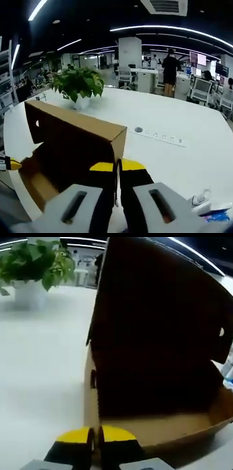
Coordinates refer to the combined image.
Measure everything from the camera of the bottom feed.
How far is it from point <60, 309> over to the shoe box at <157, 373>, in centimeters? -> Approx. 46.1 centimeters
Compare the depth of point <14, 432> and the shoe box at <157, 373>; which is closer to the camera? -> Point <14, 432>
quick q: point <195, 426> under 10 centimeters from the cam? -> Nope
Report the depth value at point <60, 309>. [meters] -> Approx. 0.519 meters
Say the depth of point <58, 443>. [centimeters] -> Approx. 7.1 centimeters
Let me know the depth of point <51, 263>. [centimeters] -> Approx. 38.4 centimeters
